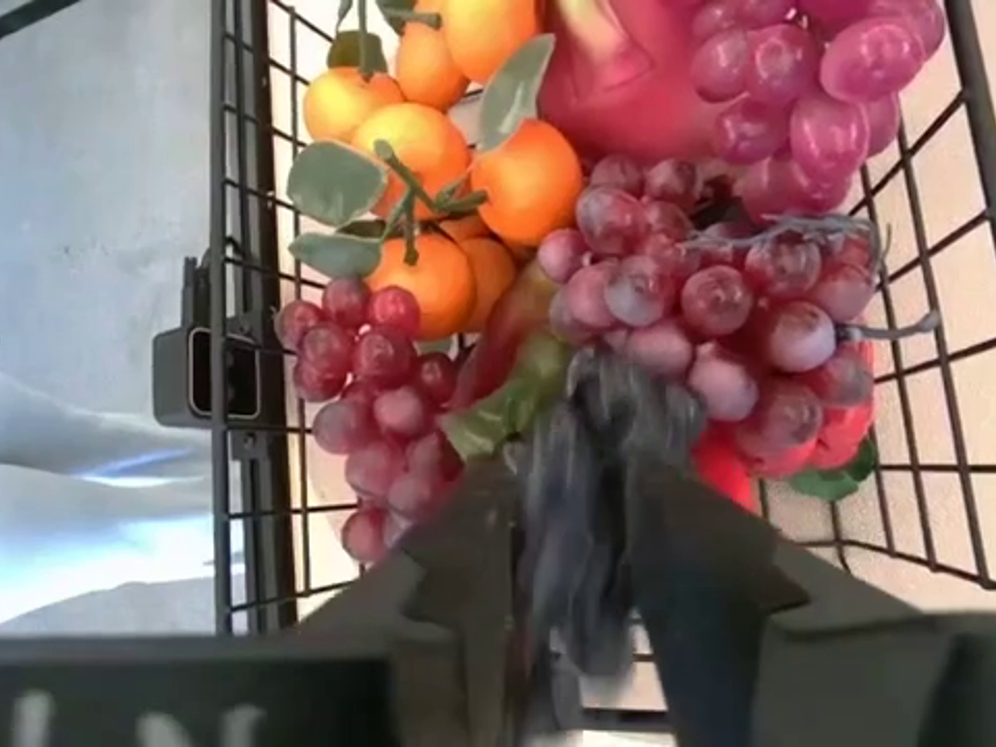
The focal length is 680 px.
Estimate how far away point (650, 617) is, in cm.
9.0
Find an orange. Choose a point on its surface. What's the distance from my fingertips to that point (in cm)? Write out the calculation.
Where the fingertips would meet: pixel (561, 485), depth ≈ 10.9 cm
Orange: pixel (341, 100), depth ≈ 25.0 cm
Forward = object depth − fingertip depth = 25.0 − 10.9 = 14.1 cm
Right of the fingertips ≈ -6.8 cm
Down from the fingertips ≈ -11.9 cm
Straight-line distance = √(forward² + right² + down²) = √(14.1² + (-6.8)² + (-11.9)²) = 19.7 cm
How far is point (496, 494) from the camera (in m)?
0.087
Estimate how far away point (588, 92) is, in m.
0.223
